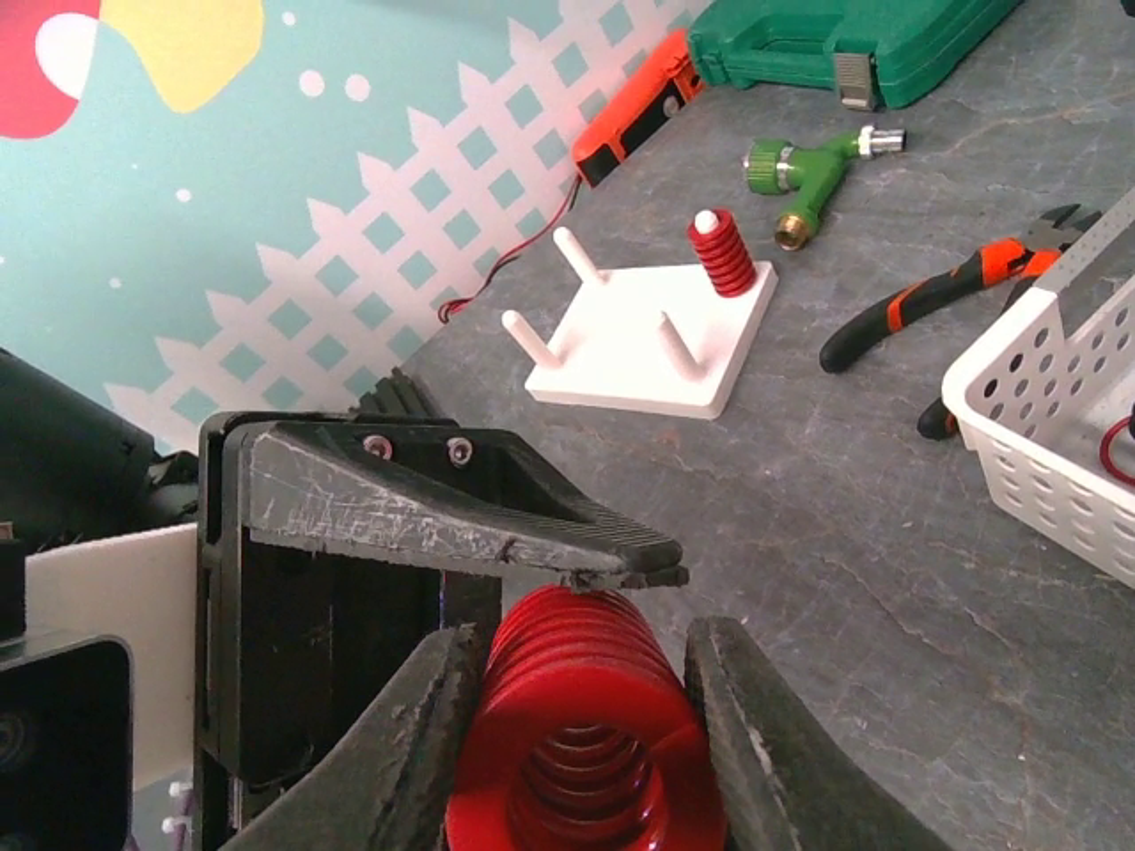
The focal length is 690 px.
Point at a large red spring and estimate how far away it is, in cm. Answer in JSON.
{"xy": [586, 754], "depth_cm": 9.3}
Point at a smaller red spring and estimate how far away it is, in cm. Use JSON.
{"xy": [722, 252], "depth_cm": 42.6}
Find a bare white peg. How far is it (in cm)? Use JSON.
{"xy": [522, 332], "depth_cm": 47.4}
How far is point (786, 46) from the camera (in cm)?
56.4
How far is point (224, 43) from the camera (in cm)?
52.3
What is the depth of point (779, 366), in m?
0.420
